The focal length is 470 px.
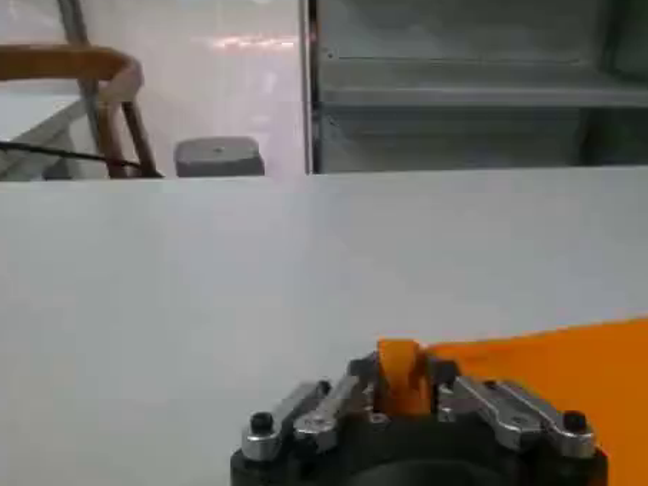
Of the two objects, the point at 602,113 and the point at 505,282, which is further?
the point at 602,113

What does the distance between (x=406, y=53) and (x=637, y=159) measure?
2.457ft

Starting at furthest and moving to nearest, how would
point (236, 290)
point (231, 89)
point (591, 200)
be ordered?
point (231, 89) → point (591, 200) → point (236, 290)

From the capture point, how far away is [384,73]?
4.066 feet

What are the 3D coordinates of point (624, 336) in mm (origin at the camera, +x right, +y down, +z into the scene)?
(160, 50, 234)

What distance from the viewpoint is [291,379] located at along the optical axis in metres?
0.223

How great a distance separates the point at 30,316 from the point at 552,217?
363 millimetres

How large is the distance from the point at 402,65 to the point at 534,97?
1.276ft

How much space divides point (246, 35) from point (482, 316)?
4.916 ft

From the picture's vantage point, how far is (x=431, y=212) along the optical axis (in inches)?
14.89

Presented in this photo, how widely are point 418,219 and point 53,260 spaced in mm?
255

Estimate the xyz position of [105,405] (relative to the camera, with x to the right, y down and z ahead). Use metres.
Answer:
(-0.095, 0.071, 0.214)

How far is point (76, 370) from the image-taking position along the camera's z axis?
0.234 meters

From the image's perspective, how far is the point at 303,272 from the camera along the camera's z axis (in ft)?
1.002

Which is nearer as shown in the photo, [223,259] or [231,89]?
[223,259]

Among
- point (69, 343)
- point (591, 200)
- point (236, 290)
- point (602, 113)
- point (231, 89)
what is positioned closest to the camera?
point (69, 343)

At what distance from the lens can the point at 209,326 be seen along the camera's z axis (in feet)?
0.850

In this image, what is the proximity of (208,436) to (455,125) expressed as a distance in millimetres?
1443

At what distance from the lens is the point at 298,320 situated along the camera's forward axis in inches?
10.29

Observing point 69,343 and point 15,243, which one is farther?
point 15,243

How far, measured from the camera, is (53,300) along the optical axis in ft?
0.935

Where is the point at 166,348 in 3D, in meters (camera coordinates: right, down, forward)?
(-0.078, 0.053, 0.246)

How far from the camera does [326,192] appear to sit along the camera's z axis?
1.366 feet
